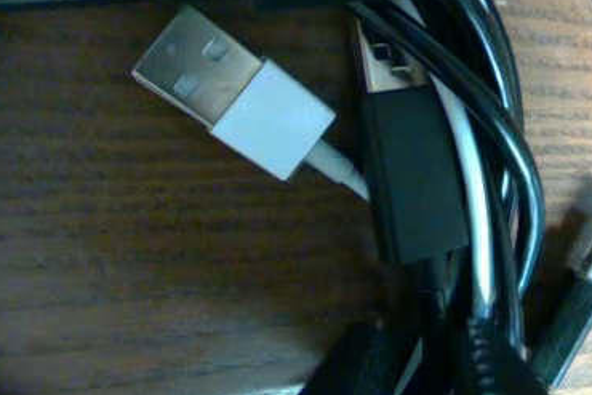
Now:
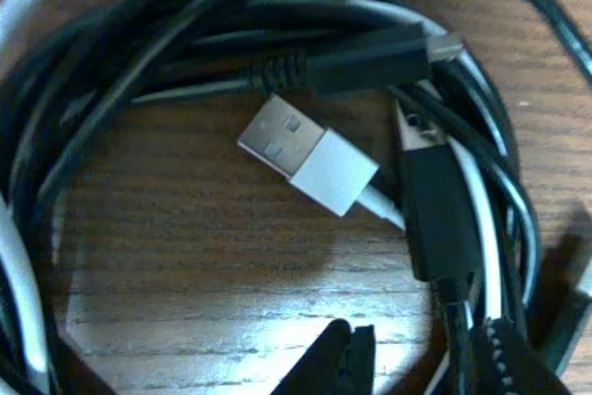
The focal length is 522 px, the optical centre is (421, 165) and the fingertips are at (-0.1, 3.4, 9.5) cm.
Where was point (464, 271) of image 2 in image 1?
[443, 250]
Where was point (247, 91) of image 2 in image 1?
[150, 0]
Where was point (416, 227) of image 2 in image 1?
[384, 197]
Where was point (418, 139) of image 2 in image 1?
[388, 78]
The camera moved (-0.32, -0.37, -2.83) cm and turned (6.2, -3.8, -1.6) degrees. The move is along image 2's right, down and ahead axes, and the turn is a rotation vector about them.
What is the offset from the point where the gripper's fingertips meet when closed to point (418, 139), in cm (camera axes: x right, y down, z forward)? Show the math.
Match in image 1: (388, 78)
Lens distortion: small
Corrected for the turn = (388, 78) rotated by (-6.2, 3.8, 1.6) degrees = (425, 135)
Parallax in x = 425 - 418 = 7 px, too small to triangulate
Depth ≈ 10.8 cm
Right of the camera = (x - centre x) × depth / focal length = (418 - 421) × 10.8 / 522 = -0.1 cm
Down from the camera = (y - centre y) × depth / focal length = (139 - 165) × 10.8 / 522 = -0.5 cm
From the fingertips = (right, down, depth) - fingertips = (-0.1, -0.5, 10.8) - (-0.1, 3.4, 9.5) = (0.0, -3.9, 1.3) cm
Between the fingers? no
